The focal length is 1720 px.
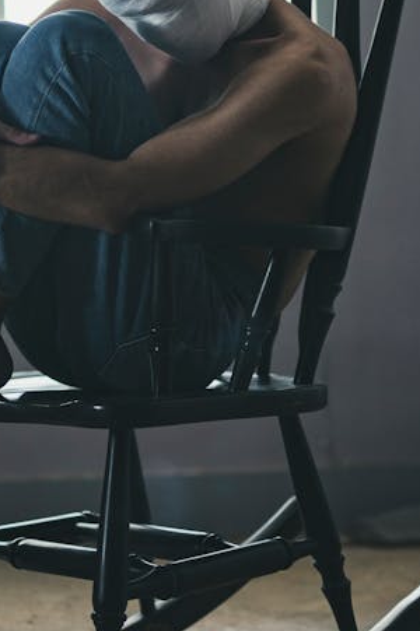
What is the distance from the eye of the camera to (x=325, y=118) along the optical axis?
216 centimetres

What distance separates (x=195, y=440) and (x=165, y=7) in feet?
5.82

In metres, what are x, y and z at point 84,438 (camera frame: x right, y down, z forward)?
(-0.27, 0.26, 3.69)

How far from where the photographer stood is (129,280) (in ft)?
6.78

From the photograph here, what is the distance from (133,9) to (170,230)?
0.36 metres

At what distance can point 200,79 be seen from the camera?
2.36 meters

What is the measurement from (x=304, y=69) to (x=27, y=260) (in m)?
0.42

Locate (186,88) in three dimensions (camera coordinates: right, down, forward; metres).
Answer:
(-0.03, -0.32, 2.38)

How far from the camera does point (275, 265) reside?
2.20 m

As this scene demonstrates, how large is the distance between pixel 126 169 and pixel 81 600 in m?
1.33

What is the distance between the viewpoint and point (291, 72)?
2.12m

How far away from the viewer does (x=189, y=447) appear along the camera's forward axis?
3.78m

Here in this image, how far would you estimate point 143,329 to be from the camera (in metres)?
2.06

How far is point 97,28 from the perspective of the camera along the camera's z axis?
2011 millimetres

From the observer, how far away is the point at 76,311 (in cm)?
209

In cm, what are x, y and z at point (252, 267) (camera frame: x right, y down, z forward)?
(6, -6, 228)

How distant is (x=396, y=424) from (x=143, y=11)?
6.35 ft

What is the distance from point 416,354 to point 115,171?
204 centimetres

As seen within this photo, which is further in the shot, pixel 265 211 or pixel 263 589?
pixel 263 589

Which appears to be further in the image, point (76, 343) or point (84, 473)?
point (84, 473)

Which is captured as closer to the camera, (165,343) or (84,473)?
(165,343)
